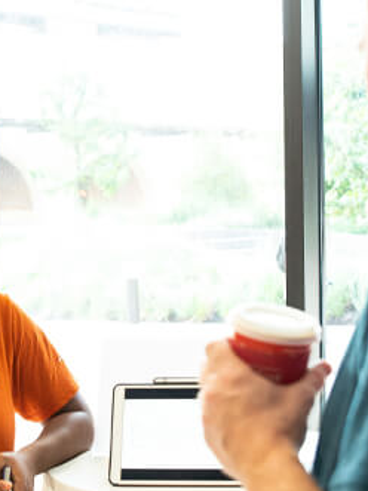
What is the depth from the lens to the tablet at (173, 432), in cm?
193.0
